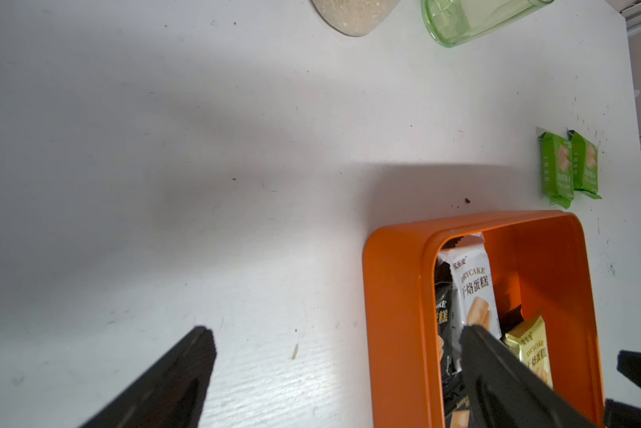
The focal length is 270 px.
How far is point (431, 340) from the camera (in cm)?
13.8
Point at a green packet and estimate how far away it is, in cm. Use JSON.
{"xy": [584, 149], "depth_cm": 34.6}
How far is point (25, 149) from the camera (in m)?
0.11
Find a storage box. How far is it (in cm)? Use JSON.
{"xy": [533, 241], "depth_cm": 25.4}
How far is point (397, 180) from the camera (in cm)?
20.9
